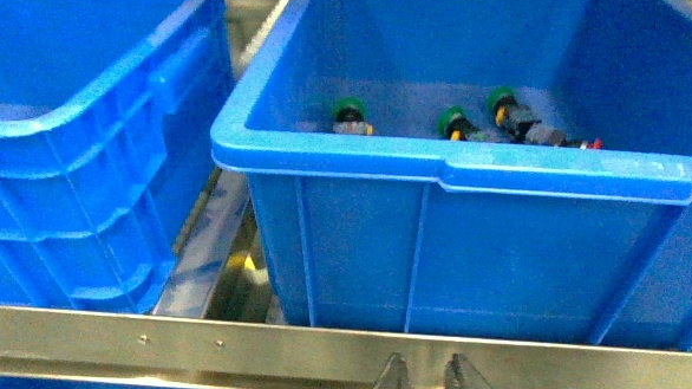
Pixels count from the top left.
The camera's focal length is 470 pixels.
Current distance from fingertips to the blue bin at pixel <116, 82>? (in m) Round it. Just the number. 0.28
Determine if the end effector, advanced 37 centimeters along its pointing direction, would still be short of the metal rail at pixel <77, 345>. no
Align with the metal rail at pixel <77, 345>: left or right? left
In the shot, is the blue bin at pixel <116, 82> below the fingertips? no
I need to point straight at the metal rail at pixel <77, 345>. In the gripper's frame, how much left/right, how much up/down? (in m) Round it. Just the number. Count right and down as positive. (-0.21, 0.14)
